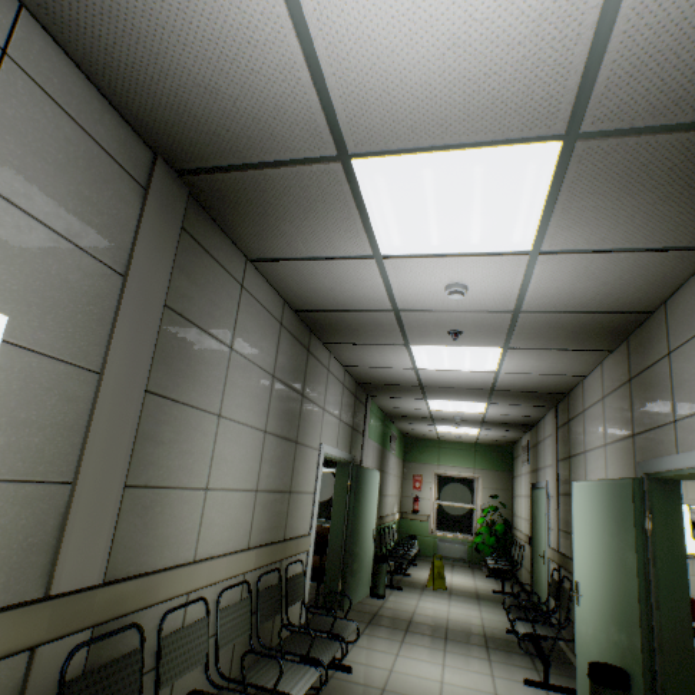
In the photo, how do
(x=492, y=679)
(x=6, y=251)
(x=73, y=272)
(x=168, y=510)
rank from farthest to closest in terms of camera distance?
(x=492, y=679), (x=168, y=510), (x=73, y=272), (x=6, y=251)

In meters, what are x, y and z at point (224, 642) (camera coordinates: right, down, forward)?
(-0.84, 2.00, 3.03)

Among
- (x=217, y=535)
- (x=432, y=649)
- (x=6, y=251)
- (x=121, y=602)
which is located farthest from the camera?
(x=432, y=649)

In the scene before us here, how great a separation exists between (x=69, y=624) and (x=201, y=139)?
7.41 ft

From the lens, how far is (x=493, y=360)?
5.28m

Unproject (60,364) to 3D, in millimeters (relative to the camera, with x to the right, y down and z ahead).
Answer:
(-1190, 73, 1847)

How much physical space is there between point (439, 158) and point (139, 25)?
1.35 metres

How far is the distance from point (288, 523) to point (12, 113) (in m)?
3.89

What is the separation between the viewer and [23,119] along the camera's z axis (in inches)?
65.8

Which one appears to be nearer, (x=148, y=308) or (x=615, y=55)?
(x=615, y=55)

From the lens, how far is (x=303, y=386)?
187 inches

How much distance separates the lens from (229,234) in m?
3.10

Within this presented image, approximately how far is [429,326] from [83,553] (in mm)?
3327

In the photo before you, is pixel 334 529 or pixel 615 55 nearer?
pixel 615 55

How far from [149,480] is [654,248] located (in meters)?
3.19

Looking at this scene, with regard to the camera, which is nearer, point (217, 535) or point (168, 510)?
point (168, 510)

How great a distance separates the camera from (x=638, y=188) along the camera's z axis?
231 cm

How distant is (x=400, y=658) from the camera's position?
495 centimetres

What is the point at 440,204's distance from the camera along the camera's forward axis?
2.57 m

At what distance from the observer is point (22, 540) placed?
169 cm

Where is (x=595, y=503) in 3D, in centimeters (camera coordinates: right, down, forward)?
(230, 146, 435)

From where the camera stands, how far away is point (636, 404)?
3948mm

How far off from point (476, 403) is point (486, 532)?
5.40 metres
